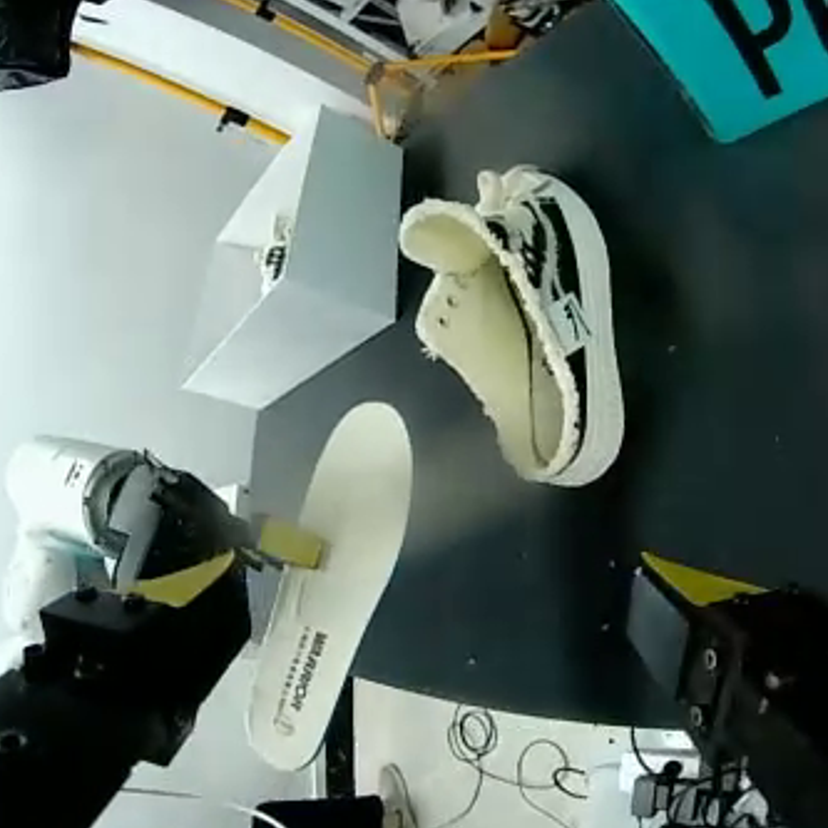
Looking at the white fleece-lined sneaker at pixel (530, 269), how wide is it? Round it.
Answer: Roughly 0.13 metres.
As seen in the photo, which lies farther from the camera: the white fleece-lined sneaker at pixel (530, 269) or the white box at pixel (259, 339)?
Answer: Farther: the white box
